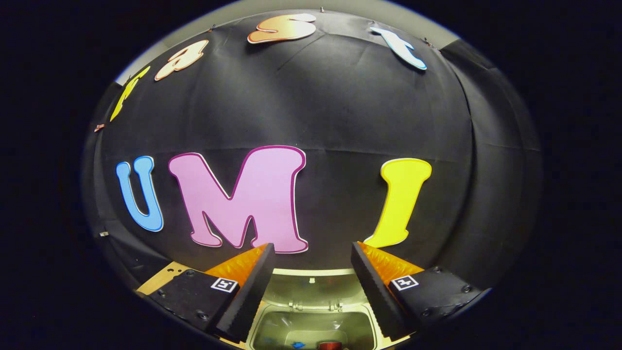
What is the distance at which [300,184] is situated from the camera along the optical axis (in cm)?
32.7

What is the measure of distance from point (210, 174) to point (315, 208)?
25.2 cm

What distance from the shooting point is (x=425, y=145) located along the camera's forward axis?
12.70 inches

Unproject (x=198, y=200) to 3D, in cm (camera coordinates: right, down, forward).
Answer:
(-27.6, 5.8, 30.7)

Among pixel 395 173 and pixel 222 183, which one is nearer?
pixel 222 183

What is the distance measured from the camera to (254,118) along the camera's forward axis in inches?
11.15

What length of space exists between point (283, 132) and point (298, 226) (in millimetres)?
238

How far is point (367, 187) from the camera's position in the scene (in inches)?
13.41

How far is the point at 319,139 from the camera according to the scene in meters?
0.307

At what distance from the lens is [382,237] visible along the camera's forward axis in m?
0.387

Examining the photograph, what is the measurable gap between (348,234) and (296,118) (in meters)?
0.332

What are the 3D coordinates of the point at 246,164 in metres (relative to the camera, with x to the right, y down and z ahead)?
(-0.132, -0.035, 0.302)

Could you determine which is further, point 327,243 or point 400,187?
point 327,243

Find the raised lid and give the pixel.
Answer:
[311,284]

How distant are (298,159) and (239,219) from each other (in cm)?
21.0

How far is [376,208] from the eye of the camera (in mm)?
357

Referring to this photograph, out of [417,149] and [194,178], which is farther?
[417,149]

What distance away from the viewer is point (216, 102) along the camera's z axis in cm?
26.1
